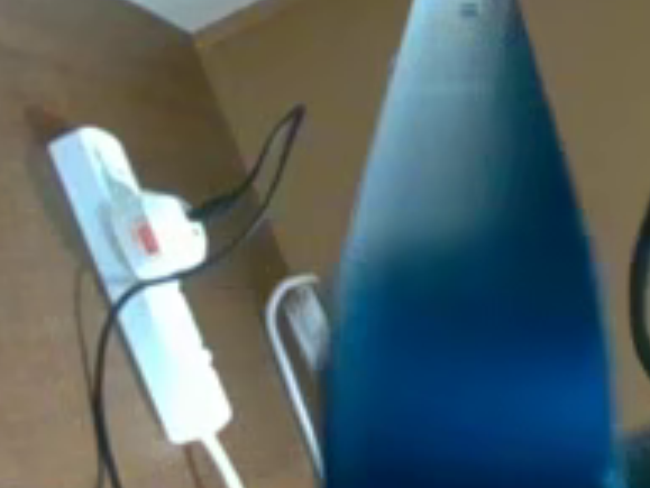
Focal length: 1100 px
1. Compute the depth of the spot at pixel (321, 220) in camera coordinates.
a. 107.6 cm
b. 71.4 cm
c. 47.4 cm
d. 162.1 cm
a. 107.6 cm
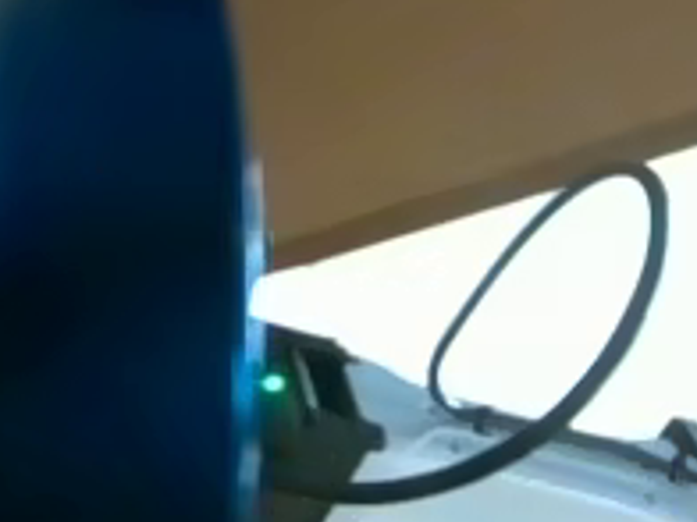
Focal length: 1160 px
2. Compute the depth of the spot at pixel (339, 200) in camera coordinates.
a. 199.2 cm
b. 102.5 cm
b. 102.5 cm
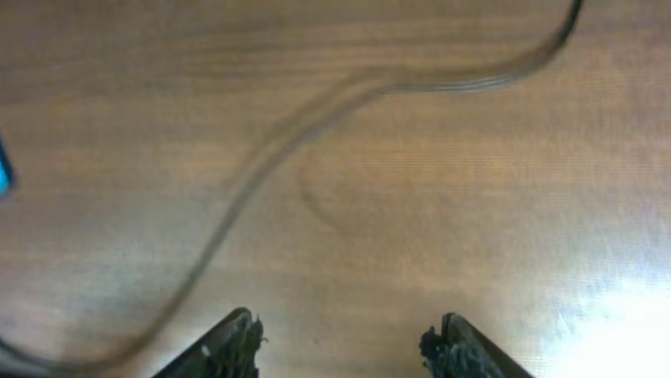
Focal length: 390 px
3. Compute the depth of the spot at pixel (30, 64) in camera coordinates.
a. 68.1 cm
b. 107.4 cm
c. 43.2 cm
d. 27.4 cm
c. 43.2 cm
